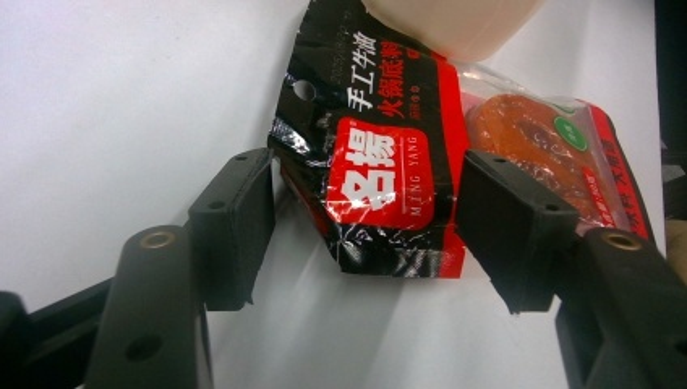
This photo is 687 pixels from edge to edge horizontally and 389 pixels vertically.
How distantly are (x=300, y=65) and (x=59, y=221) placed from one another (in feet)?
0.280

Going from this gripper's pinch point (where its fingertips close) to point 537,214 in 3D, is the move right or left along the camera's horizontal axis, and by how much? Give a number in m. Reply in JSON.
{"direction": "right", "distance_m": 0.034}

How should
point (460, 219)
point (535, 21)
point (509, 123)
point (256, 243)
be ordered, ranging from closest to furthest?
point (256, 243) → point (460, 219) → point (509, 123) → point (535, 21)

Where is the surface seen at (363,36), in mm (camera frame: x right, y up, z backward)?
(8, 66, -145)

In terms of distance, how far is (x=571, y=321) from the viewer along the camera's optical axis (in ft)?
0.224

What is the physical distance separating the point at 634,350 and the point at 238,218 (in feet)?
0.220

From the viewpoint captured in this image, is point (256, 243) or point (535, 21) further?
point (535, 21)

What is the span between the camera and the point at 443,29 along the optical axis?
5.69 inches

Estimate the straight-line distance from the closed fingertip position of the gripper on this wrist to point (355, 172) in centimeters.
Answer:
0.3

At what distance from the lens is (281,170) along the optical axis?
111 mm

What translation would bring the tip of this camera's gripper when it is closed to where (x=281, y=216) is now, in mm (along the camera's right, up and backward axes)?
(-24, -11, -2)

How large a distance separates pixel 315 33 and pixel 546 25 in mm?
166

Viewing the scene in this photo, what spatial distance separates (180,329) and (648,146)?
24.3cm

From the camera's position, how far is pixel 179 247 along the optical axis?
0.066 metres

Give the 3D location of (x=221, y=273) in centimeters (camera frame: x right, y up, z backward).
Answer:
(-2.5, -1.6, -7.0)

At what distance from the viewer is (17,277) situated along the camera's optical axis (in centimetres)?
8.3

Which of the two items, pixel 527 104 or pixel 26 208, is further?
pixel 527 104

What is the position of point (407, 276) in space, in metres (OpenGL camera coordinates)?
(0.019, -0.025, -0.106)

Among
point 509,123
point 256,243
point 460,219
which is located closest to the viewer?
point 256,243

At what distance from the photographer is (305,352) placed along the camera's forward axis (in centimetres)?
9.5

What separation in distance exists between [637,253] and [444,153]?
64 mm

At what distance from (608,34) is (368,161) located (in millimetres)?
234

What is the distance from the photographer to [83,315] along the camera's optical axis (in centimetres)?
6.2

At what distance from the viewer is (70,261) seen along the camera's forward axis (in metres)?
0.088

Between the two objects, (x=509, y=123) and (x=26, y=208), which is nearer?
(x=26, y=208)

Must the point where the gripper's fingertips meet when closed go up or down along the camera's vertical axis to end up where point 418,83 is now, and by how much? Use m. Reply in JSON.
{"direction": "up", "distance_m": 0.039}

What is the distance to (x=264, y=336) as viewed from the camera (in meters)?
0.094
